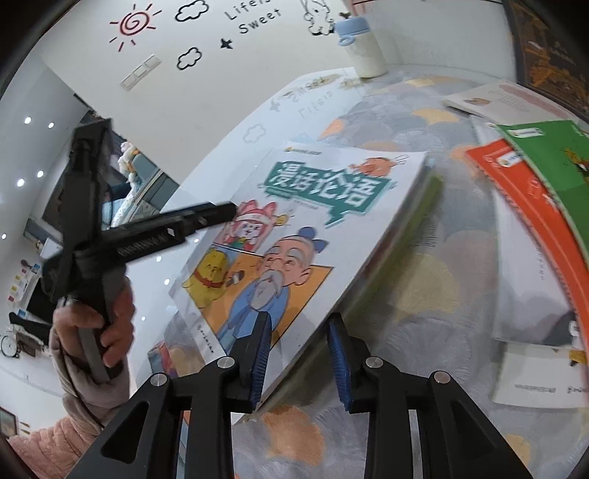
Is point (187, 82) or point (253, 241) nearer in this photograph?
point (253, 241)

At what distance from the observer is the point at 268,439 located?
0.408 ft

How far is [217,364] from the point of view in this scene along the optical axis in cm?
7.6

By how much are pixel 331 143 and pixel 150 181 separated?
1.493 m

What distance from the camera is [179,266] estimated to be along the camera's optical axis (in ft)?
0.948

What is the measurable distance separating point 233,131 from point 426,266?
54.9cm

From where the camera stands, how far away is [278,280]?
0.152 meters

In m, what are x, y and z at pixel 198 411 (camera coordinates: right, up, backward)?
(-0.029, -0.045, -0.052)

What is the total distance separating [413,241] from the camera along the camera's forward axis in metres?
0.142

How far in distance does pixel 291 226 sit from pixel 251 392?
0.125 metres

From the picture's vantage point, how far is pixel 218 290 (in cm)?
18.0

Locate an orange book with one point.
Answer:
(530, 206)

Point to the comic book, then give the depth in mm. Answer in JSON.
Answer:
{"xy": [309, 236], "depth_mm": 156}

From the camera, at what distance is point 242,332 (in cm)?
14.8

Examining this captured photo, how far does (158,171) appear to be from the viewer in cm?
122.6

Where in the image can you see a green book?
(552, 155)

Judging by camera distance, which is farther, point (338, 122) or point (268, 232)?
point (338, 122)

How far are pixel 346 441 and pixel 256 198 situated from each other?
0.212 meters

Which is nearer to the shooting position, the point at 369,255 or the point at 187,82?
the point at 369,255

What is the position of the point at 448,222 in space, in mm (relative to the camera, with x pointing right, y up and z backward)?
(108, 27, -134)
